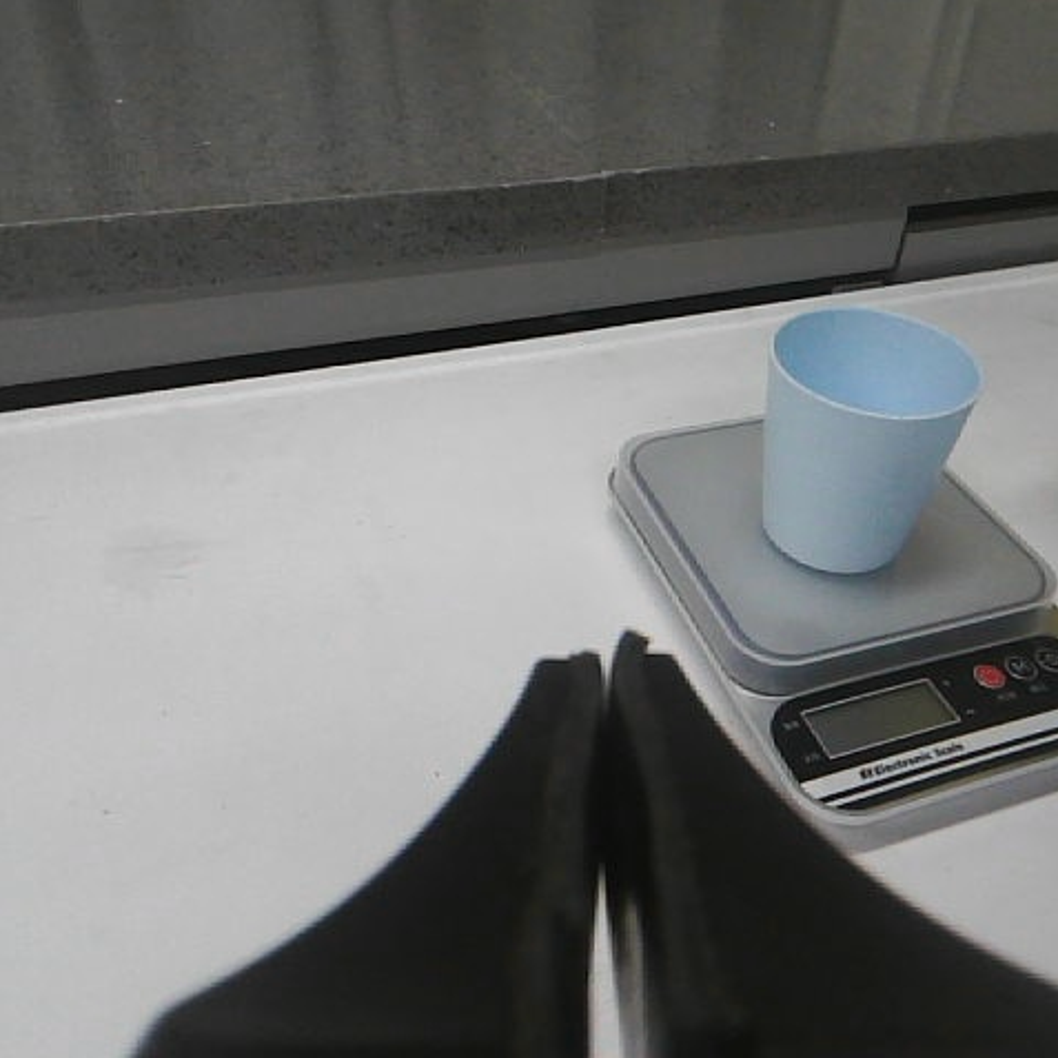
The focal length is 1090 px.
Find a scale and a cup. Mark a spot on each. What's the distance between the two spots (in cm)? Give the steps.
Scale: pixel (923, 682), depth ≈ 40.1 cm
Cup: pixel (875, 391), depth ≈ 42.9 cm
Offset across the image ≈ 10.9 cm
Depth offset = 42.9 - 40.1 = 2.8 cm
Straight-line distance = sqrt(offset across the image^2 + depth offset^2) = sqrt(10.9^2 + 2.8^2) = 11.3 cm
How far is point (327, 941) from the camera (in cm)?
6.6
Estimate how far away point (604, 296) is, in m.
0.638
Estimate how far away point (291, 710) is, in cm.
39.8
